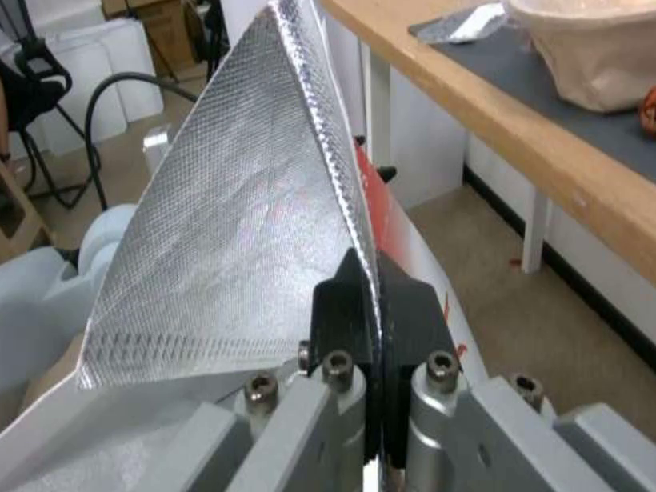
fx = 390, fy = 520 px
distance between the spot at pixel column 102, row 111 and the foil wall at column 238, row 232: 277.8 centimeters
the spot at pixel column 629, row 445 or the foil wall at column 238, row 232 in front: the spot at pixel column 629, row 445
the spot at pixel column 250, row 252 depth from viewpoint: 17.5 centimeters
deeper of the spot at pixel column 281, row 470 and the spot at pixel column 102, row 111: the spot at pixel column 102, row 111
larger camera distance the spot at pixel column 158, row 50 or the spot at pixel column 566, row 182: the spot at pixel column 158, row 50
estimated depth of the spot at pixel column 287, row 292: 18.1 centimeters
